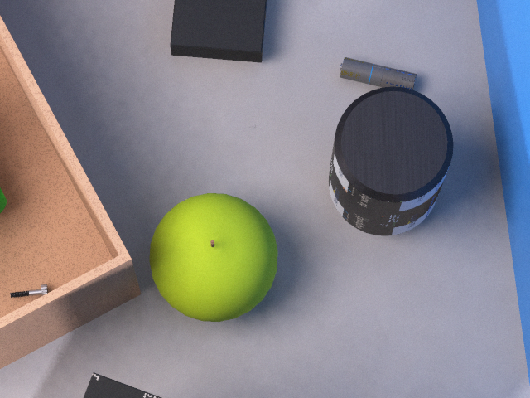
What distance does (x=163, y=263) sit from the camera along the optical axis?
137.0cm

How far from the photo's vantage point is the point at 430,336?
142.5cm

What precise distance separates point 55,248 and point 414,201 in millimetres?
250

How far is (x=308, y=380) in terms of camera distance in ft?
4.651

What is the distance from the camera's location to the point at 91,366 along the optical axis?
1.419 metres

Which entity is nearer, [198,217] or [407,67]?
[198,217]

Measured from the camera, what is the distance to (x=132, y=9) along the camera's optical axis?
1.473 meters

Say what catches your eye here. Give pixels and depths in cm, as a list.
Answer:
- battery (376, 74): 144.9 cm
- bolt (31, 292): 142.0 cm

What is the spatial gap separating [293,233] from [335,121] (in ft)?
0.269

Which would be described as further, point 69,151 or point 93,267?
point 93,267

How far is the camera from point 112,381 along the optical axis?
1208mm

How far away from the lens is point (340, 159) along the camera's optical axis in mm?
1339

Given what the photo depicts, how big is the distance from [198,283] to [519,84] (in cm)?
23.5

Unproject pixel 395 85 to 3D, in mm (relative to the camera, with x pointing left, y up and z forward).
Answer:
(-87, 76, 1450)

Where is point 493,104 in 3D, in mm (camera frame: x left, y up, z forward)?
(-153, 64, 1449)

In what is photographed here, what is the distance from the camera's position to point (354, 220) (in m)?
1.418

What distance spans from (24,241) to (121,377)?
4.39 inches
